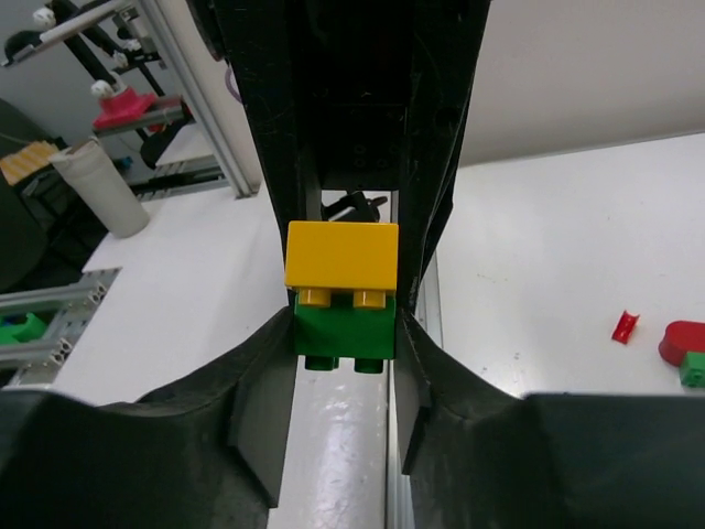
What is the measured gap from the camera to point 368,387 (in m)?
0.502

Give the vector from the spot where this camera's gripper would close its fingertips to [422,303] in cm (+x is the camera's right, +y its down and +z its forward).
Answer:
(8.7, 3.8, 43.4)

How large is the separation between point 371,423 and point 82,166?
2.205 ft

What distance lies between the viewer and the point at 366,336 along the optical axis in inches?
5.35

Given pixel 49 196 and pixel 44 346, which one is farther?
pixel 49 196

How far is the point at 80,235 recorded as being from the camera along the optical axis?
8.172 feet

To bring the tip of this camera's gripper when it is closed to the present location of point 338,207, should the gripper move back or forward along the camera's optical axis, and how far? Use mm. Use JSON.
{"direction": "forward", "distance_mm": 372}

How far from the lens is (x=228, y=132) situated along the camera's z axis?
79.9cm

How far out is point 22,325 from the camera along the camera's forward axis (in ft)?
2.313

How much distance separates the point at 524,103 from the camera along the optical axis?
738mm

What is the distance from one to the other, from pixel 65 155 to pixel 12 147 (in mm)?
2043

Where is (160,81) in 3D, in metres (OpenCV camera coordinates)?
(-0.755, -0.675, 1.602)

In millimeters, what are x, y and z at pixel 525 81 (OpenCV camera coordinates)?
(272, -299, 712)

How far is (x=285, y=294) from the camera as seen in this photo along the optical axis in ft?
2.136

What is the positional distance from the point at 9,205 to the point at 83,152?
4.284 feet

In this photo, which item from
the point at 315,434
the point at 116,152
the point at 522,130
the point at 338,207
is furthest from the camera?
the point at 116,152

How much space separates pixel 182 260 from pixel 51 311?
0.810ft

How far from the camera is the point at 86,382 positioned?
0.620 meters

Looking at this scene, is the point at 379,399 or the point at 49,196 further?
the point at 49,196

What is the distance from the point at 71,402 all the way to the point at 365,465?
1.475 feet

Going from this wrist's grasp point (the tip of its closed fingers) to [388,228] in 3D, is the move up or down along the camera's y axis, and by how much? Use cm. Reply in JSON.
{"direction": "up", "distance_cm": 2.8}

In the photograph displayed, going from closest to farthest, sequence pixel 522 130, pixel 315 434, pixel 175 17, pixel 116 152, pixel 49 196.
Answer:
pixel 315 434 < pixel 175 17 < pixel 522 130 < pixel 49 196 < pixel 116 152

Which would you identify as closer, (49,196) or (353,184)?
(353,184)

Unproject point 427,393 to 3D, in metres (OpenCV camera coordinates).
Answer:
(0.012, 0.023, 0.076)

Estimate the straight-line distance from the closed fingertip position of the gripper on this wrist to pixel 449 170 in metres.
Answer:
0.080

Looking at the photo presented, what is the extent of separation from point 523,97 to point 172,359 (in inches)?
27.47

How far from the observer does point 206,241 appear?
0.795 metres
